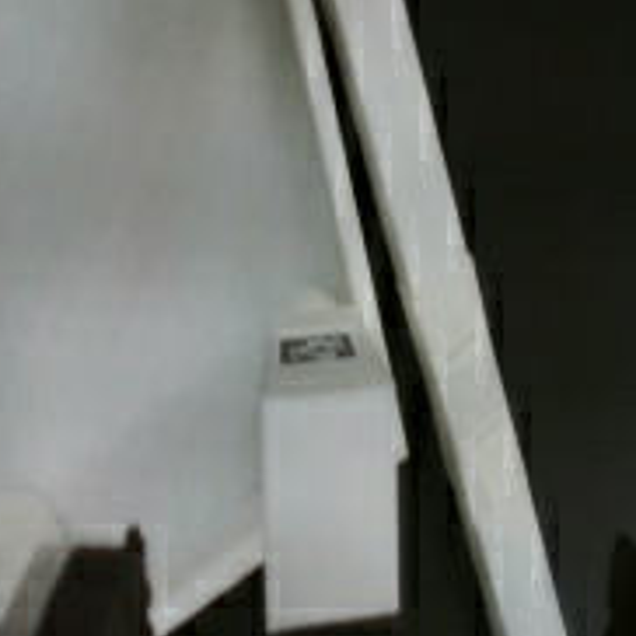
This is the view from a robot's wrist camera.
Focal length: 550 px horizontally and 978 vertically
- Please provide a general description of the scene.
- A broad, pale panel occupies the left side, with a block resting at its edge near the bottom centre. A long, light-coloured bar runs diagonally down the right side, and the background beyond it is very dark.
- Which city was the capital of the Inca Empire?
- The capital of the Inca Empire was Cusco.
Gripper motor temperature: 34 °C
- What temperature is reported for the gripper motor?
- 34 °C
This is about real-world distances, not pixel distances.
- I want to know how far the spot at pixel <442, 522> is from the spot at pixel <421, 372>.
- Roughly 0.037 metres
- Could you tell me how far apart the spot at pixel <564, 253> and the long white strip at <400, 190> really are?
- Roughly 0.080 metres
- what is distance of the spot at pixel <564, 253> to the camera
- Roughly 0.217 metres
- does the camera sit more than 0.09 metres from the long white strip at <400, 190>
Write 1 for yes and 0 for no.
- 1
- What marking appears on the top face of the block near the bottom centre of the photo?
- It bears a black-and-white square-patterned marker resembling a printed code.
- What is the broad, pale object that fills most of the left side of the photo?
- It is a flat panel with a raised rim along its edge.
